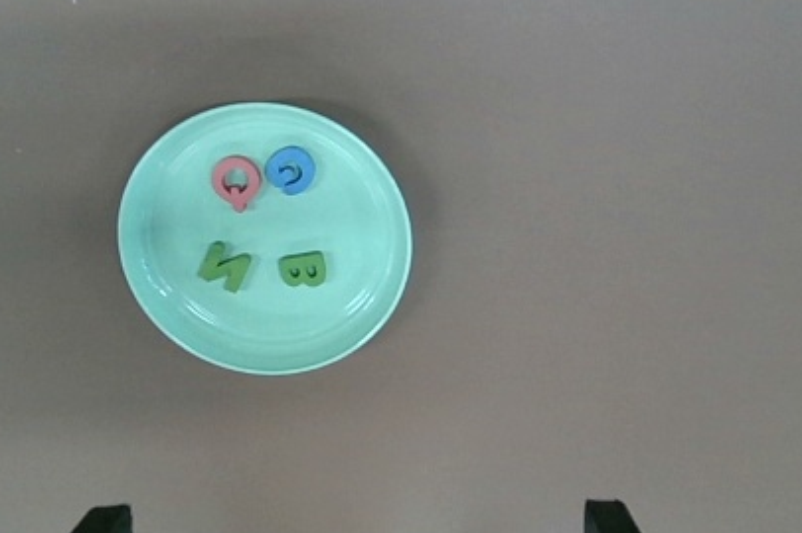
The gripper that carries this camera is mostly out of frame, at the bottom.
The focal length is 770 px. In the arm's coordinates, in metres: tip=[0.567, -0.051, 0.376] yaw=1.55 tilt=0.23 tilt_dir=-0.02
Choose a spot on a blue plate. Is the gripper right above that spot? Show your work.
Blue plate: pixel (279, 285)
Going straight down, the gripper lands at: (386, 134)
Error right in the image ~ -0.079 m
Error up in the image ~ -0.109 m
Image right, in the arm's axes = (cos(yaw), sin(yaw)) = (cos(1.55), sin(1.55)) = (0.021, 1.000)
Image up, in the arm's axes = (-sin(yaw), cos(yaw)) = (-1.000, 0.021)
Move = error right * image right + error up * image up = -0.079 * (0.021, 1.000) + (-0.109) * (-1.000, 0.021) = (0.107, -0.081) m
Target = tip + move = (0.567, -0.051) + (0.107, -0.081) = (0.674, -0.132) m
Distance to move = sqrt(0.107**2 + (-0.081)**2) = 0.134 m
Lined up (within 0.02 m)? 0.134 >= 0.02, so no
